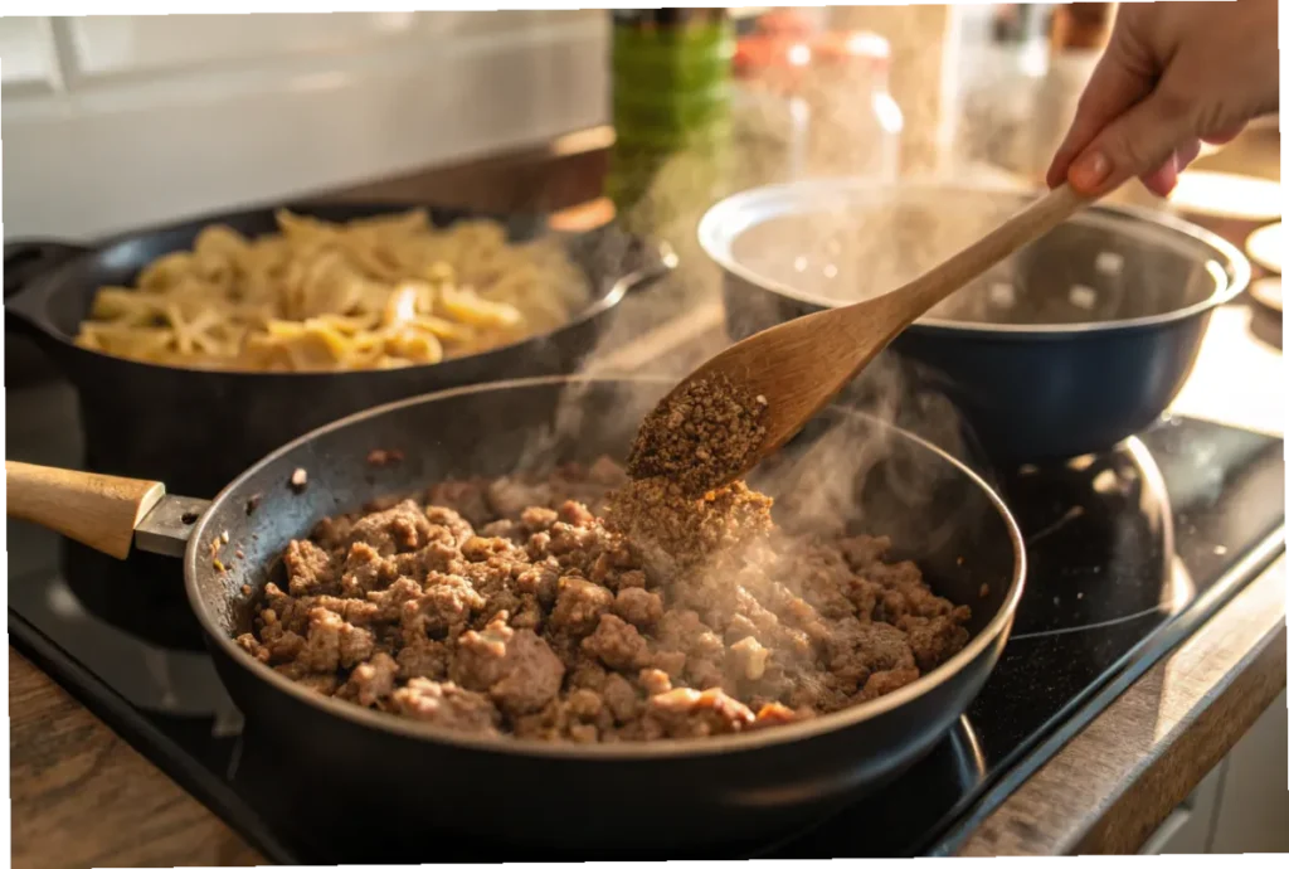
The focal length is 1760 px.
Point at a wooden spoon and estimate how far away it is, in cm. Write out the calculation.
Location: (857, 331)
Edges: (656, 413), (1081, 197)
Apparent size = √((1081 − 656)² + (413 − 197)²) = 477 px
Physical size ≈ 16.6 cm
Depth = focal length × physical size / apparent size = 1760 × 16.6 / 477 = 61.2 cm
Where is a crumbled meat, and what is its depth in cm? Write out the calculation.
Location: (598, 611)
Edges: (258, 606), (969, 616)
Apparent size = √((969 − 258)² + (616 − 606)²) = 711 px
Physical size ≈ 23.4 cm
Depth = focal length × physical size / apparent size = 1760 × 23.4 / 711 = 57.9 cm
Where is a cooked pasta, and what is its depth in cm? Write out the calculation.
Location: (335, 295)
Edges: (81, 326), (583, 280)
Apparent size = √((583 − 81)² + (326 − 280)²) = 504 px
Physical size ≈ 22.0 cm
Depth = focal length × physical size / apparent size = 1760 × 22.0 / 504 = 76.8 cm
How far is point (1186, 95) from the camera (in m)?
0.62
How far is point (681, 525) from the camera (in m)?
0.59
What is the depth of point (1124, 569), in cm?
66.0
